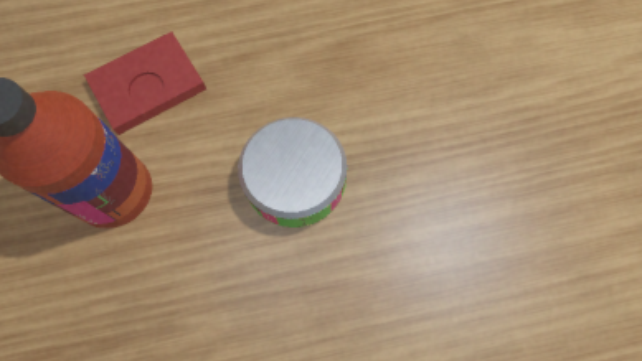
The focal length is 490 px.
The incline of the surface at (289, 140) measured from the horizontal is 0 degrees.
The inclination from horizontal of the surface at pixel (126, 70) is 1 degree.
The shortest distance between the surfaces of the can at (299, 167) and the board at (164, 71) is 3 inches.
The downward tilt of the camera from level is 70 degrees.
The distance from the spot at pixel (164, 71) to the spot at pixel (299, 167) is 6 inches.
